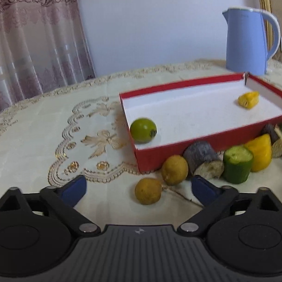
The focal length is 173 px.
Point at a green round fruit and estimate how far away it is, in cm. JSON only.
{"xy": [143, 130], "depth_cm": 23.1}
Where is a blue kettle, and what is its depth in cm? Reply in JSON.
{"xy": [247, 40], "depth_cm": 40.8}
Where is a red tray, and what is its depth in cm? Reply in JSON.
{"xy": [214, 139], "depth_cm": 18.8}
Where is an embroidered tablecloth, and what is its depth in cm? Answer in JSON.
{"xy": [36, 143], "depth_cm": 29.3}
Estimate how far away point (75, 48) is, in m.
1.126
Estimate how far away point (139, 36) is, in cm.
107.8
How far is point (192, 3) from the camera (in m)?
0.844
